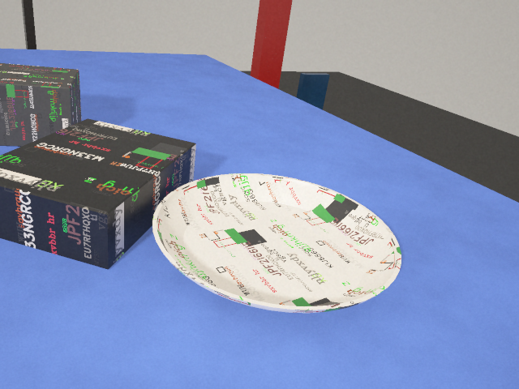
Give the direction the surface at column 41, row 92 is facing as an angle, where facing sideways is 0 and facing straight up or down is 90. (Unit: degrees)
0 degrees
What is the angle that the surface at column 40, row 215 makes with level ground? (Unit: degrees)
90 degrees
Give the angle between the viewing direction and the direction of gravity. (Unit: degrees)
63 degrees
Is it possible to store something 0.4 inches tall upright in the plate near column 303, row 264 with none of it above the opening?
yes
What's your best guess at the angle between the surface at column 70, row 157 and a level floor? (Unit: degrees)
0 degrees
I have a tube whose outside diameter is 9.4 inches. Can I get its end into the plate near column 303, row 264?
no
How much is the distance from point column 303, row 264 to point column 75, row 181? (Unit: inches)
5.7 inches
